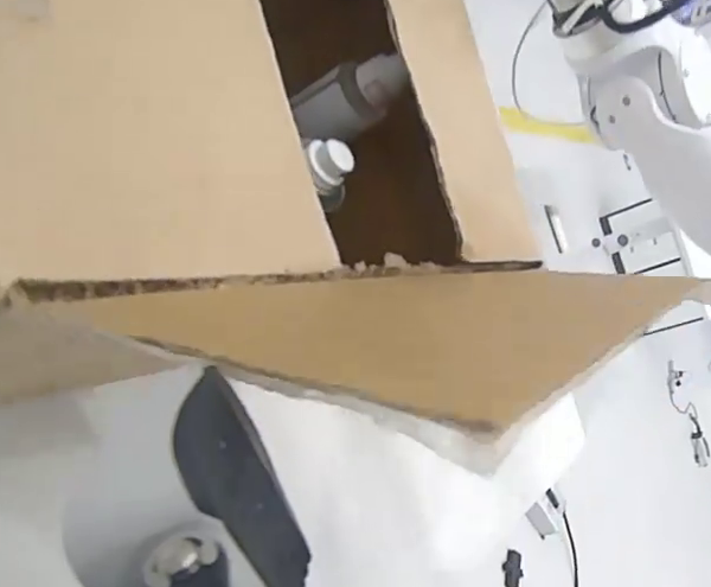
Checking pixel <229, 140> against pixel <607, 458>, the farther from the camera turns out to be pixel <607, 458>.
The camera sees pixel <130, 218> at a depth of 0.6 feet.
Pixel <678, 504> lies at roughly 8.7 feet from the camera.
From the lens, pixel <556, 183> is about 8.8 feet away.
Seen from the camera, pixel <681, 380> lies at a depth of 10.7 feet.
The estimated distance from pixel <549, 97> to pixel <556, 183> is 1.9 feet.
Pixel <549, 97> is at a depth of 9.8 feet.
